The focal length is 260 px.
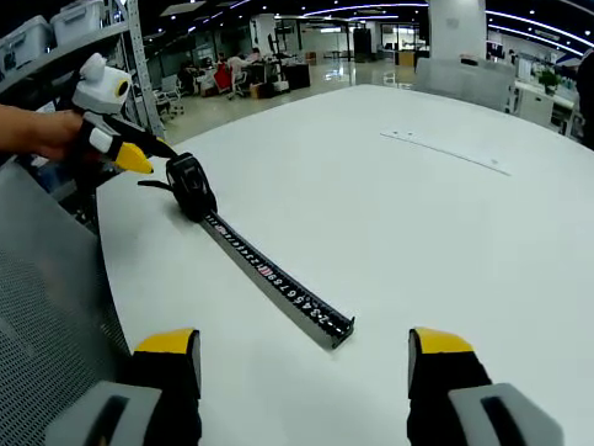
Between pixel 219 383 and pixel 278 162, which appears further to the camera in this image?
pixel 278 162

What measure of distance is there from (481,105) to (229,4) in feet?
20.549

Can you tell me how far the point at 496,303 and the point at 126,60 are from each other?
1.770 metres

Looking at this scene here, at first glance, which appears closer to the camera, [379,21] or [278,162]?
[278,162]

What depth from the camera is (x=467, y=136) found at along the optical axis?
0.505 meters

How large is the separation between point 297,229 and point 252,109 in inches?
159.89

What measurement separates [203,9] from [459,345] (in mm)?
6866

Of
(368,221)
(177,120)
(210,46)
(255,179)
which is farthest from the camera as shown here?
(210,46)

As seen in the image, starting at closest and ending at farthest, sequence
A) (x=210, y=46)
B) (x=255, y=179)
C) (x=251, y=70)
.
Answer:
(x=255, y=179) → (x=251, y=70) → (x=210, y=46)

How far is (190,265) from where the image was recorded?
0.284 m

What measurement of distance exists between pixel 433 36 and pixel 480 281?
644.0 cm

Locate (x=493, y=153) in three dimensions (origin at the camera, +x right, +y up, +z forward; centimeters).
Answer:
(42.1, 14.4, 42.7)

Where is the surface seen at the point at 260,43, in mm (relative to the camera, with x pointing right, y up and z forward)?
(-942, 4331, 5216)

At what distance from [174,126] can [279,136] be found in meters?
4.083

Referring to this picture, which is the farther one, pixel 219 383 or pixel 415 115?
pixel 415 115

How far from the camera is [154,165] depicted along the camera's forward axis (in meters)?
0.563

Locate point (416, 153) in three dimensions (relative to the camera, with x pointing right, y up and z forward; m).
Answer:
(0.226, 0.130, 0.445)

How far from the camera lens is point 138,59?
0.763 m

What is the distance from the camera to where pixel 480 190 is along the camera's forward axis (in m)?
0.332

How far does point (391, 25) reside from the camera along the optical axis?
15.511 feet

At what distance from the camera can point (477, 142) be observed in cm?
47.3

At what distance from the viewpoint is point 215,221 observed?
331mm

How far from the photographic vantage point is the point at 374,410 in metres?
0.146
